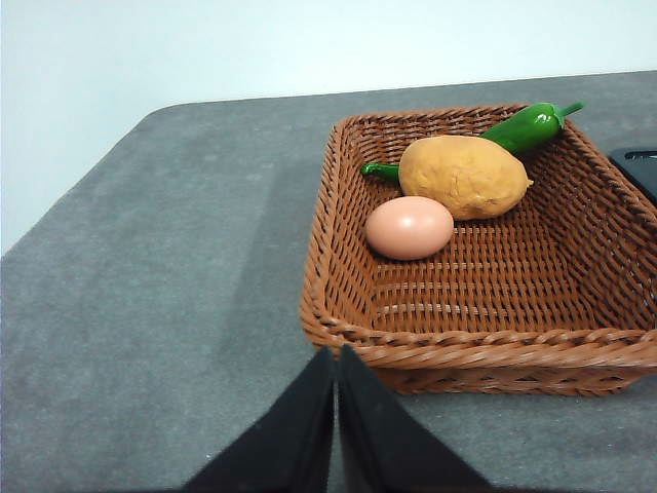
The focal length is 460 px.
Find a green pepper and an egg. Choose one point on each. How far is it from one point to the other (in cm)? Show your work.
Green pepper: at (537, 122), depth: about 36.2 cm
Egg: at (407, 228), depth: about 30.2 cm
Offset across the image: about 13.8 cm
Depth offset = 36.2 - 30.2 = 6.0 cm
Straight-line distance = sqrt(offset across the image^2 + depth offset^2) = sqrt(13.8^2 + 6.0^2) = 15.0 cm
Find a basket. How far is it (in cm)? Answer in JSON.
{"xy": [537, 302], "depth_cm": 28.4}
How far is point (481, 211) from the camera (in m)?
0.33
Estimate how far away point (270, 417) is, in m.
0.09
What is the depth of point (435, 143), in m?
0.34
